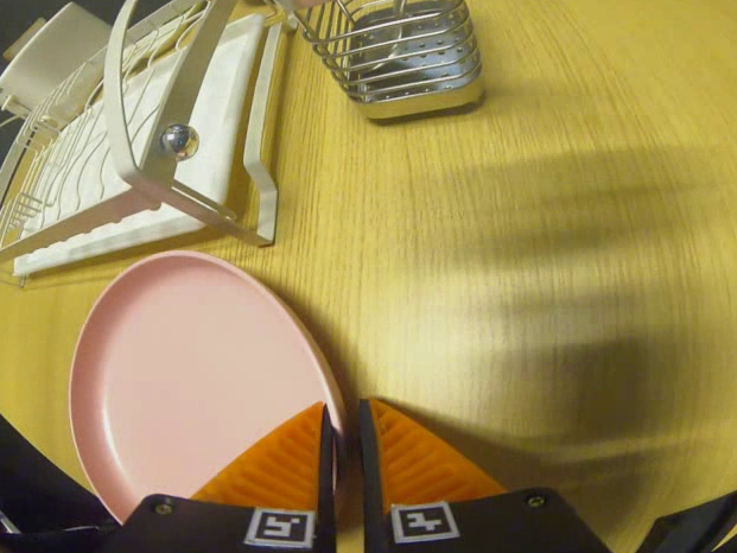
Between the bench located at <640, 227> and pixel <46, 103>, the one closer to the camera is the bench located at <640, 227>.
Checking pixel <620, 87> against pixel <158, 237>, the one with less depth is pixel <620, 87>.
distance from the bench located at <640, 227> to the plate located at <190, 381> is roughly 23.1 cm
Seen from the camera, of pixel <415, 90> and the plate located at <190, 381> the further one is the plate located at <190, 381>.
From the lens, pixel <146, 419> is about 19.2 cm away.
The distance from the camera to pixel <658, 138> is 13.2 cm.
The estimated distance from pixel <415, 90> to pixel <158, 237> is 17.5 cm.
